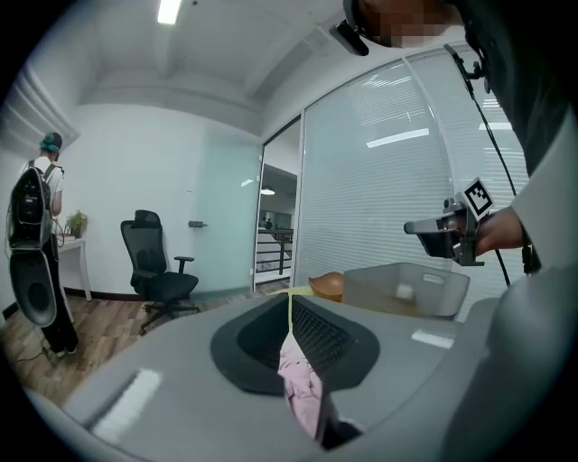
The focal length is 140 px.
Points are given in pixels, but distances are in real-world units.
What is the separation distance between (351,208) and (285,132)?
208.5 cm

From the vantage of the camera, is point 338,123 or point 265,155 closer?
point 338,123

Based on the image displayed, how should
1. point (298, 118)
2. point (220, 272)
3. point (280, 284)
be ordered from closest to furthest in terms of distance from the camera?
point (298, 118)
point (220, 272)
point (280, 284)

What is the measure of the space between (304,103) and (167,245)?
2384 millimetres

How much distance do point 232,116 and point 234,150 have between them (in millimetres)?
619

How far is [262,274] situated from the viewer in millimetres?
2539

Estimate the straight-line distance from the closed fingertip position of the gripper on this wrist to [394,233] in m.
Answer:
0.815

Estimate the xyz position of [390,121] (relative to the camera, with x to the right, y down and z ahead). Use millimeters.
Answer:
(685, -715, 637)

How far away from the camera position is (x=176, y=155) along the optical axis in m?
1.317

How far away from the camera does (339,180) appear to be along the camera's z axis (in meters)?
0.958

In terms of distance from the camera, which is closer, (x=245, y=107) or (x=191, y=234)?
(x=191, y=234)

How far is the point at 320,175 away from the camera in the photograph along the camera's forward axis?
1095mm

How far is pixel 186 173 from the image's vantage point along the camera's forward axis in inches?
56.06

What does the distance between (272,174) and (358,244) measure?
2.176 m

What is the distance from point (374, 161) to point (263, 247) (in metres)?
2.230

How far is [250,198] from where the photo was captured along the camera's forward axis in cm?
196.7

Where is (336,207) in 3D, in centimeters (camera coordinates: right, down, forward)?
(35.8, -15.5, 97.2)

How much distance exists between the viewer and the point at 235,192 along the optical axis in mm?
1823

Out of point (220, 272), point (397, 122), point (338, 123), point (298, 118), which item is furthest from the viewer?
point (220, 272)

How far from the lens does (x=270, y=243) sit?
2487 millimetres

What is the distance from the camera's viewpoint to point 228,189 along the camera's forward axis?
1771 mm

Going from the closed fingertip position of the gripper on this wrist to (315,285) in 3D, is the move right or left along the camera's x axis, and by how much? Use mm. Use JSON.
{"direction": "right", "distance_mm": 135}

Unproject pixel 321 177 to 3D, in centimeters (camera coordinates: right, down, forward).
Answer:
(27.7, -42.8, 108.9)

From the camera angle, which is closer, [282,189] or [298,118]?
[298,118]

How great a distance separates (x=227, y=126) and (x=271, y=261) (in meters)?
2.434

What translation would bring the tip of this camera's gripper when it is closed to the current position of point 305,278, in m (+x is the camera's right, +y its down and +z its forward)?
(0.147, 0.398, 1.047)

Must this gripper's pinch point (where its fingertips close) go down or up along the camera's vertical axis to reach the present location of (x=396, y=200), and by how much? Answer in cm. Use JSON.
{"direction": "up", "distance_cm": 21.0}
